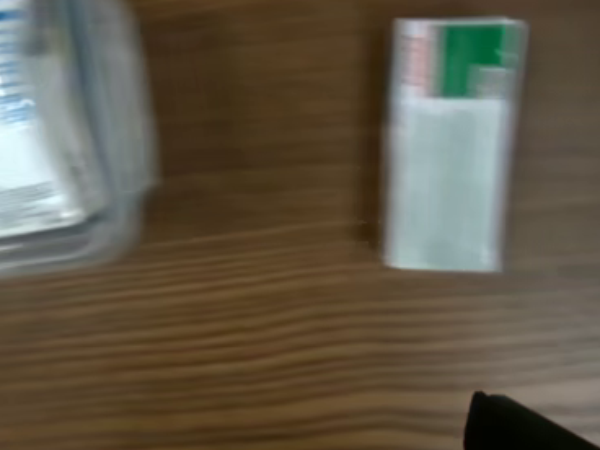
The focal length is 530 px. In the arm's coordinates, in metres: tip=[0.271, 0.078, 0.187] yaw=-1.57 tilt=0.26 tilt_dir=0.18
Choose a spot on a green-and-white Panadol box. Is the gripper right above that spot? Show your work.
Green-and-white Panadol box: at (457, 75)
Where the gripper would land: (259, 221)
Offset right in the picture ≈ 0.093 m
Offset up in the picture ≈ 0.075 m
Picture right, in the arm's axes = (cos(yaw), sin(yaw)) = (cos(-1.57), sin(-1.57)) = (0.001, -1.000)
Picture up, in the arm's axes = (-sin(yaw), cos(yaw)) = (1.000, 0.001)
Move = offset right × picture right + offset up × picture up = 0.093 × (0.001, -1.000) + 0.075 × (1.000, 0.001) = (0.075, -0.093) m
Goal = tip + move = (0.271, 0.078) + (0.075, -0.093) = (0.346, -0.015) m
Distance to move = √(0.075² + (-0.093)²) = 0.119 m
Lined up (within 0.02 m)? 0.119 ≥ 0.02, so no
